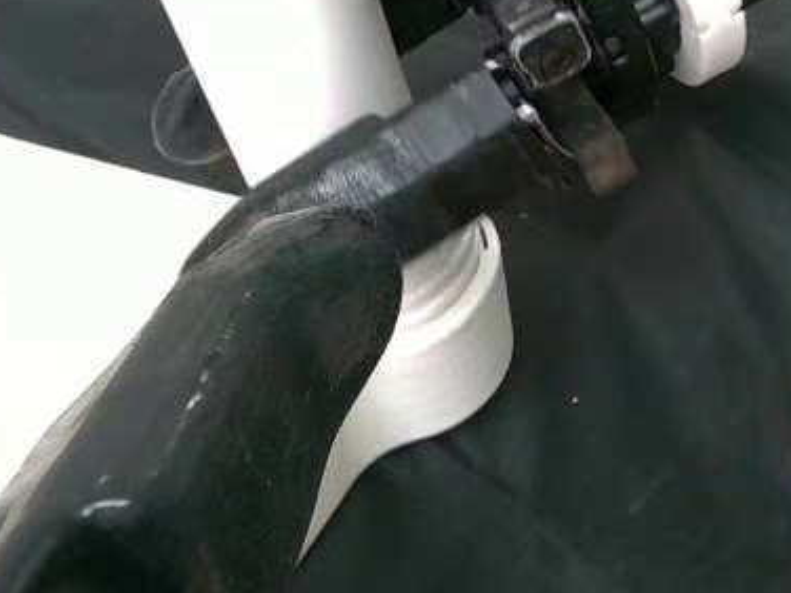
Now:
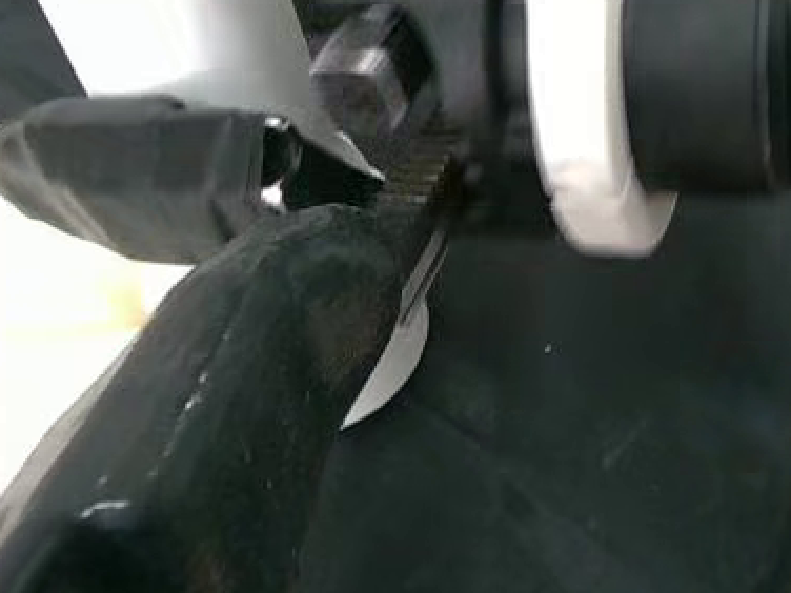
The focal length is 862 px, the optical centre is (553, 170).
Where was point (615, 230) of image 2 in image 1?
moved
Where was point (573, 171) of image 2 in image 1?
moved
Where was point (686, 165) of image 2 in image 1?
moved
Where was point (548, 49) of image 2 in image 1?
moved
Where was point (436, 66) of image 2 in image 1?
moved
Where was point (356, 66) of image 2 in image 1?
moved
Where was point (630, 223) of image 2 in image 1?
moved
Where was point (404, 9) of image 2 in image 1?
moved
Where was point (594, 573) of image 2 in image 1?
out of view
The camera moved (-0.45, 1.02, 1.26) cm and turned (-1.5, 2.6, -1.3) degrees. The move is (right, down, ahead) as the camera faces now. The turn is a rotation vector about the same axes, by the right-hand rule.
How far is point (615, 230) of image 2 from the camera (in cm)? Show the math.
Match in image 1: it moved, so can't triangulate
Estimated depth ≈ 11.6 cm
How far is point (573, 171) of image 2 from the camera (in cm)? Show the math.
Match in image 1: it moved, so can't triangulate
Estimated depth ≈ 10.9 cm
